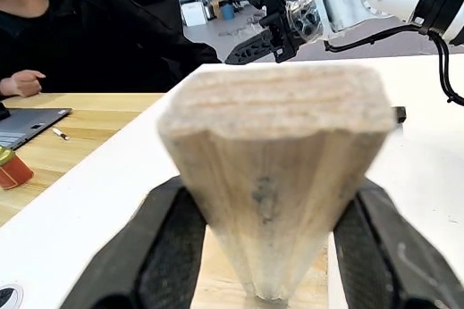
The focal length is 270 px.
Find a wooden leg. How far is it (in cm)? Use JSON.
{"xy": [273, 146], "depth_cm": 5.8}
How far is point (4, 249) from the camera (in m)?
0.346
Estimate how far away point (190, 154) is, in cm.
6.3
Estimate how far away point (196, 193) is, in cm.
7.3
